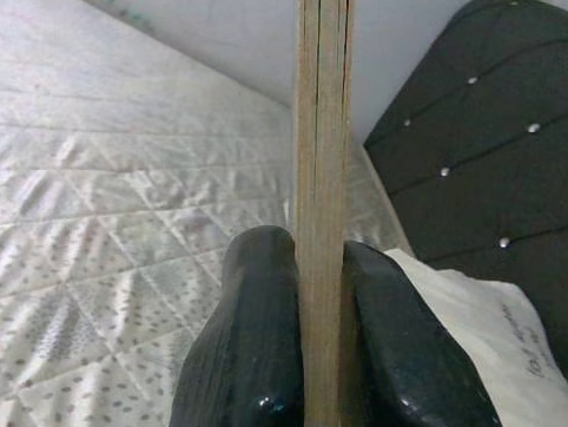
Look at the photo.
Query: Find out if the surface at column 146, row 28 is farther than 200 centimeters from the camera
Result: No.
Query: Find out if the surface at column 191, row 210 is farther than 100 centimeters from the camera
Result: No.
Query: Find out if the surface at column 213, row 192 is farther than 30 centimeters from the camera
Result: Yes.
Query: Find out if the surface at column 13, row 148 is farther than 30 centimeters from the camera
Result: Yes.
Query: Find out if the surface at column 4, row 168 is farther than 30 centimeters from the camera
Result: Yes.
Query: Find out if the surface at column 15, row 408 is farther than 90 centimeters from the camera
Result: No.
